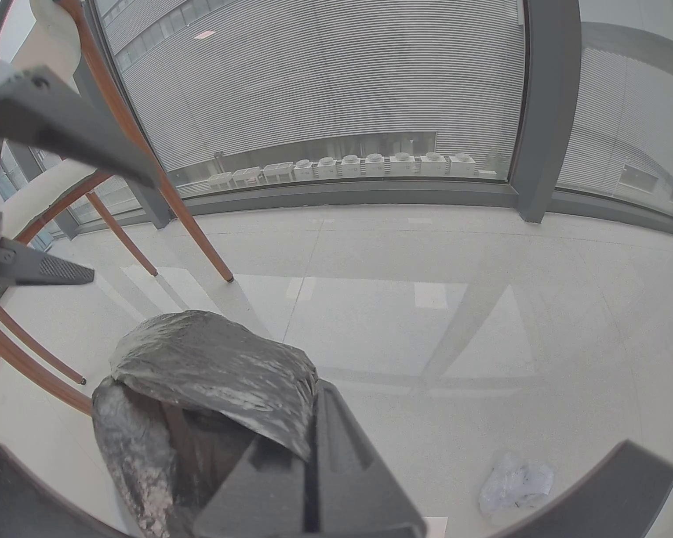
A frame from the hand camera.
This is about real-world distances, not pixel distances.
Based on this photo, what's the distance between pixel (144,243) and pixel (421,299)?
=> approximately 110.7 cm
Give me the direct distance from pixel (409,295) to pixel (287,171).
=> approximately 62.6 cm
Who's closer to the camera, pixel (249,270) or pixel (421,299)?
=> pixel (421,299)
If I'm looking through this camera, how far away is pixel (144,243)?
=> approximately 81.1 cm
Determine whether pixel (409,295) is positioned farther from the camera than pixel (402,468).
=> yes
